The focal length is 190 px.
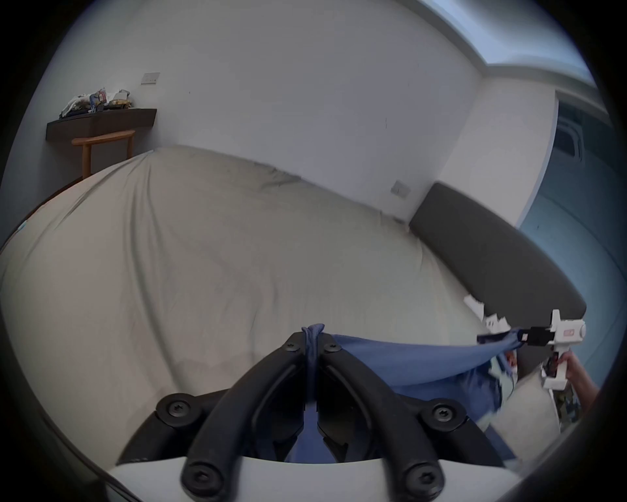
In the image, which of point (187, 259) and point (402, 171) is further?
point (402, 171)

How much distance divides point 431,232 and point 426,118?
0.910 m

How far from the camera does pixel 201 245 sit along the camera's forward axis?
36.5 cm

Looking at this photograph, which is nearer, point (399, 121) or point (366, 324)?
point (366, 324)

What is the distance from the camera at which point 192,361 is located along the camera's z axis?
18.8cm

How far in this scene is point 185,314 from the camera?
23.6 cm

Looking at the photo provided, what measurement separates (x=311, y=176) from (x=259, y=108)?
0.595 metres

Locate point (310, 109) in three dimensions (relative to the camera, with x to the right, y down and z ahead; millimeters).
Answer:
(-22, -921, 974)

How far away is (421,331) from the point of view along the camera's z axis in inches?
17.05

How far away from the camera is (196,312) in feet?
0.812

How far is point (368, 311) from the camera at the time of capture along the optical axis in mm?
423

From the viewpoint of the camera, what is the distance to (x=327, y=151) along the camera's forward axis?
3.793ft

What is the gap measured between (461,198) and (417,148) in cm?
52.0

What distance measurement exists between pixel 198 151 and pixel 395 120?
1370mm

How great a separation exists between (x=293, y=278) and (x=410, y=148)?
1394mm

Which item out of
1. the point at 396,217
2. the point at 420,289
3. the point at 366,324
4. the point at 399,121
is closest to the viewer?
the point at 366,324

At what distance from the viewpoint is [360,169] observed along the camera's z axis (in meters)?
1.253

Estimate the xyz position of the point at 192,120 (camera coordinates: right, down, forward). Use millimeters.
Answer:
(-829, -899, 877)

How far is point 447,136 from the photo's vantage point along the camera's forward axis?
43.35 inches

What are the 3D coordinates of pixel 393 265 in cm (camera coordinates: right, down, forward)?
(32.2, 5.3, 70.2)

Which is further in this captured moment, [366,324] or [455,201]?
[455,201]

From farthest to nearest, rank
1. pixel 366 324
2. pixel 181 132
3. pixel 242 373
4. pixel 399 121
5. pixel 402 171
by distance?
pixel 402 171 → pixel 399 121 → pixel 181 132 → pixel 366 324 → pixel 242 373

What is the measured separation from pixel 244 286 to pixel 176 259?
15.2cm
